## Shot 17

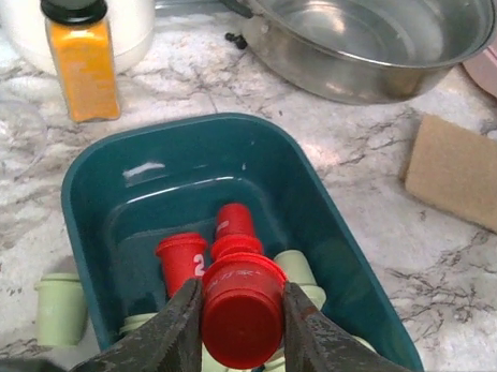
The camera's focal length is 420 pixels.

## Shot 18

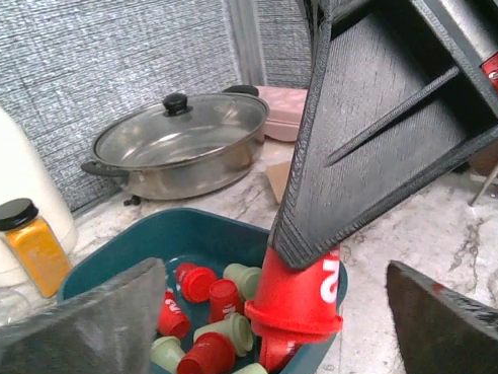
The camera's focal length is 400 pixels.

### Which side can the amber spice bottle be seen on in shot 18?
left

